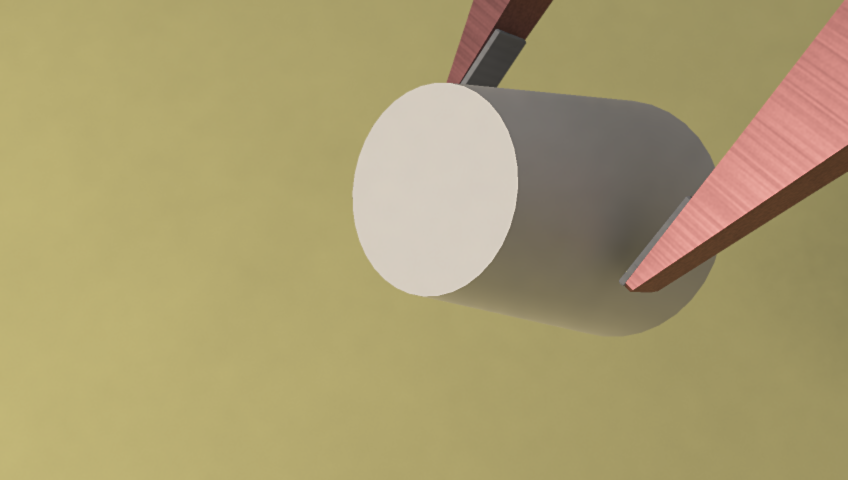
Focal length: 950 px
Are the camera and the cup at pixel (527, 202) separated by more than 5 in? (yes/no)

Yes

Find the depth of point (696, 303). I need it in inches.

16.0 in

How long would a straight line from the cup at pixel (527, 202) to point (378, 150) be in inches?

1.7 in

